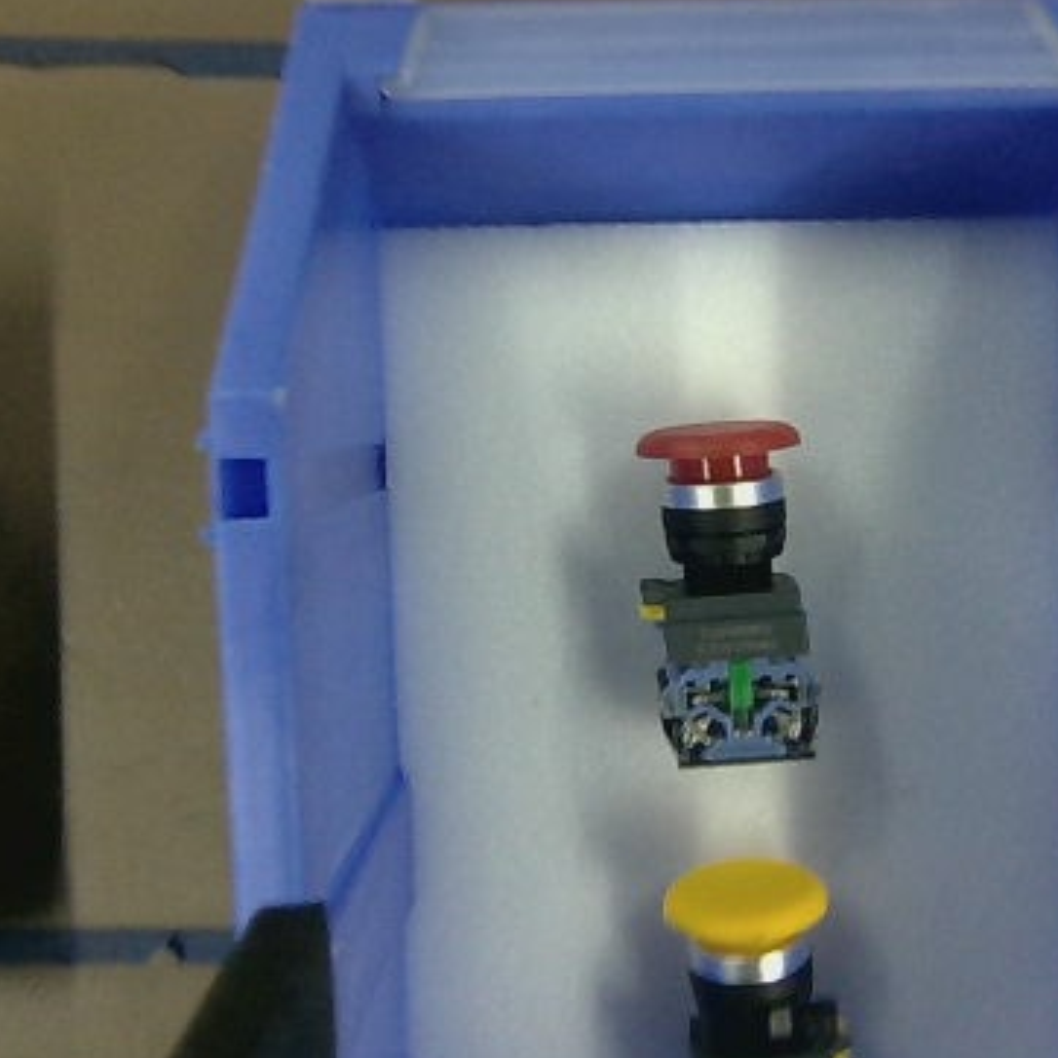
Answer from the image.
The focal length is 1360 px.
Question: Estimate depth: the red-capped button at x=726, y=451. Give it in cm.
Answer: 30.6 centimetres

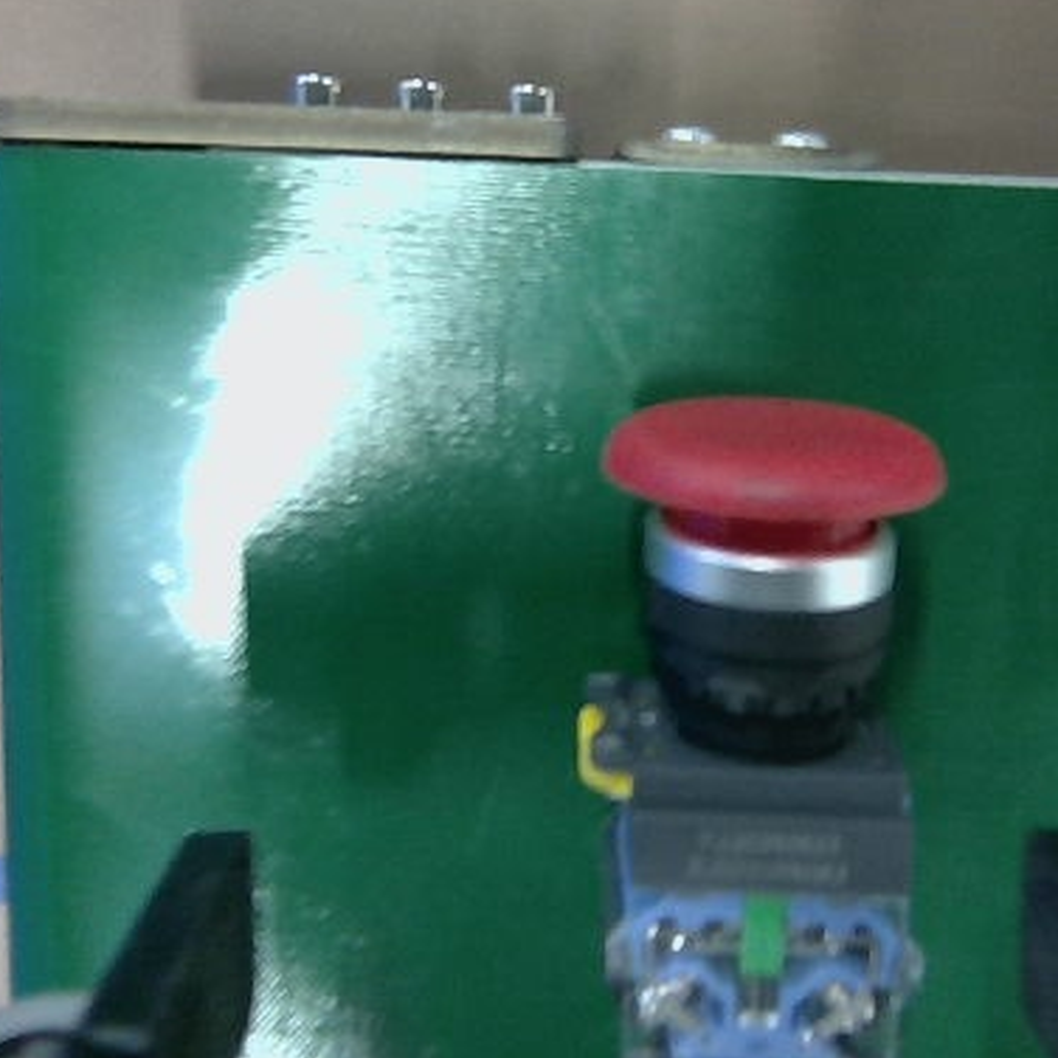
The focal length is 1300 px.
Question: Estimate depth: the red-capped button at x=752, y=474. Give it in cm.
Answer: 16.1 centimetres

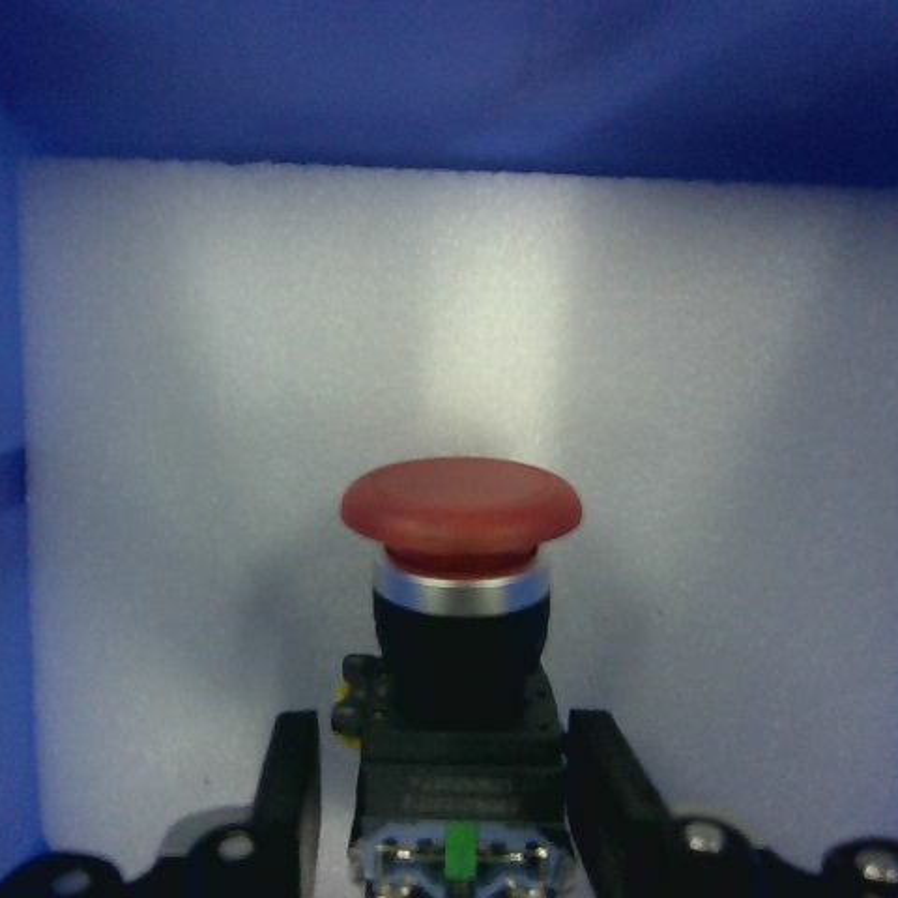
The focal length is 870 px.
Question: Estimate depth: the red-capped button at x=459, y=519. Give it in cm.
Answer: 13.3 centimetres

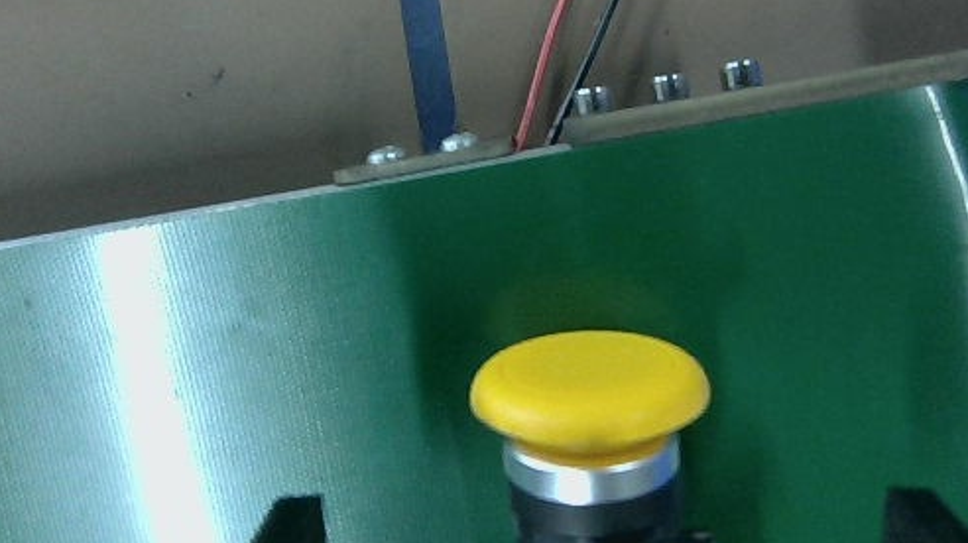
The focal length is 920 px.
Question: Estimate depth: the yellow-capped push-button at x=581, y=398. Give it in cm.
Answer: 15.6 centimetres

